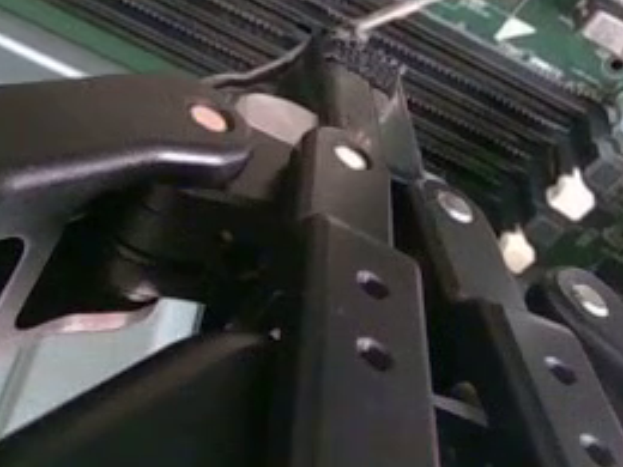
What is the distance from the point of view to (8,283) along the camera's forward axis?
9.7cm

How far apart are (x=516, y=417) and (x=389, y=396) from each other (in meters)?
0.01

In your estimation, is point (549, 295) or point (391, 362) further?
point (549, 295)

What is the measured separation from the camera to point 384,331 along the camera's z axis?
0.289 ft

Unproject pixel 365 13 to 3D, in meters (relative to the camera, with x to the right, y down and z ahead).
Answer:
(0.011, -0.046, 0.193)

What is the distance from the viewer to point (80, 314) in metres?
0.11

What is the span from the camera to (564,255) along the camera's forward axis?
0.24m

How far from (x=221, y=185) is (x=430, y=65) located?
0.10 metres

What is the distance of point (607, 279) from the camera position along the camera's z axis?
0.801ft

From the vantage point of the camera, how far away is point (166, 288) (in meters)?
0.11

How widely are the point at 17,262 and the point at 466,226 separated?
58 millimetres

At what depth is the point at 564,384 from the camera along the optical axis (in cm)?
9.4

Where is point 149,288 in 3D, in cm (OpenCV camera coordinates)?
(-1.9, 0.6, 11.1)

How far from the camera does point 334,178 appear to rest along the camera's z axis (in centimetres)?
11.6

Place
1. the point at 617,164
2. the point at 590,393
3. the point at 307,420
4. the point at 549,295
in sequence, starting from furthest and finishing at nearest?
the point at 617,164
the point at 549,295
the point at 590,393
the point at 307,420

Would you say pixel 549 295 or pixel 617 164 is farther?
pixel 617 164

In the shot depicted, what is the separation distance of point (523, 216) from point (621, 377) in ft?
0.34

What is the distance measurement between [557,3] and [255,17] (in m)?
0.06

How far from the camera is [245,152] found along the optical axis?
0.372 feet

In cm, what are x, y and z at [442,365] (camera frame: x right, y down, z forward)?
(1.4, 1.4, 10.5)

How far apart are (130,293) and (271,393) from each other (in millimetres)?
34

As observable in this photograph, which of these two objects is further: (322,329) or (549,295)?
(549,295)

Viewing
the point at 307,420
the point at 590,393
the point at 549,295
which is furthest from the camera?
the point at 549,295
